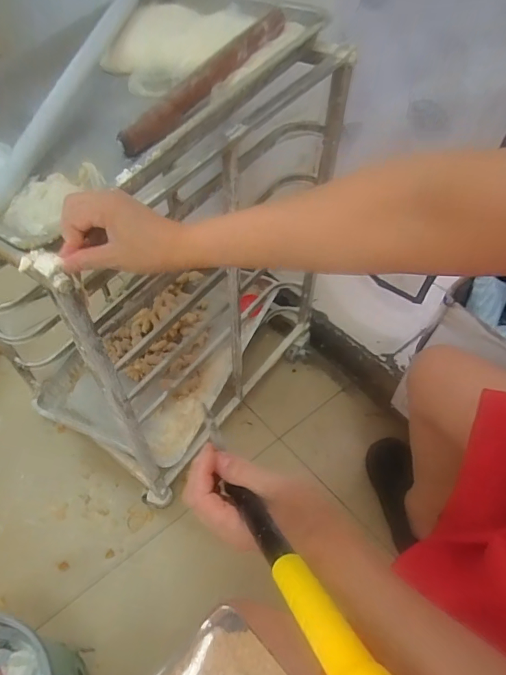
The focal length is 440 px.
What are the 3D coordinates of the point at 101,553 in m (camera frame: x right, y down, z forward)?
(-0.353, 0.504, 0.940)

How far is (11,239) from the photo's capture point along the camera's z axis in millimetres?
447

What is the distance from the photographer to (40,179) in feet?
1.823

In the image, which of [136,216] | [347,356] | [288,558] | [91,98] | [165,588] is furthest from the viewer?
[347,356]

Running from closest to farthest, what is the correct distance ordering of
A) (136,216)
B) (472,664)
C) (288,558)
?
(288,558), (472,664), (136,216)

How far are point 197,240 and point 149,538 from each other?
2.652ft

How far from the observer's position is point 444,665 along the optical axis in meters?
0.287

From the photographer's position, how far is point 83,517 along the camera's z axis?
0.987 metres

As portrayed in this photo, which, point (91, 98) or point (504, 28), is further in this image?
point (504, 28)

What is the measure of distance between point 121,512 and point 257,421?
0.413m

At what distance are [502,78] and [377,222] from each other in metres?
0.639

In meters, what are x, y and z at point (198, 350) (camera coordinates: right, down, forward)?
(-0.140, 0.040, 1.073)

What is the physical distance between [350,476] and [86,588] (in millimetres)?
665

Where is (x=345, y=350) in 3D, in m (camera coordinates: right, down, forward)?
(0.237, 0.046, 1.199)

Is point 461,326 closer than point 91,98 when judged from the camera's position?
No

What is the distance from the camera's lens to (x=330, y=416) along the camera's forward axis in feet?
3.812

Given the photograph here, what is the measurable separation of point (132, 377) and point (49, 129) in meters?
0.556

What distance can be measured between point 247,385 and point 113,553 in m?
0.516

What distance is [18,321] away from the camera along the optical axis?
89.1 centimetres

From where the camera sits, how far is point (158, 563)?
934 mm

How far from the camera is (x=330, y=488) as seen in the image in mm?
1043

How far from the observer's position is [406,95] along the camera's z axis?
3.366 ft
